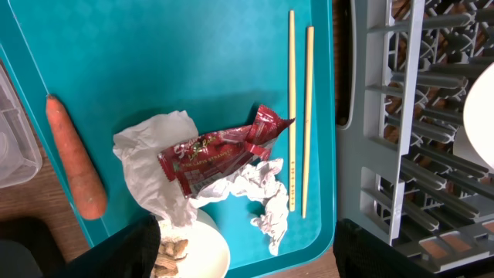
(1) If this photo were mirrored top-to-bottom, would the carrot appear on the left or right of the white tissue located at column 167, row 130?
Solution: left
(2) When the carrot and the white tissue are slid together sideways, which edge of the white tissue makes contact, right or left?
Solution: left
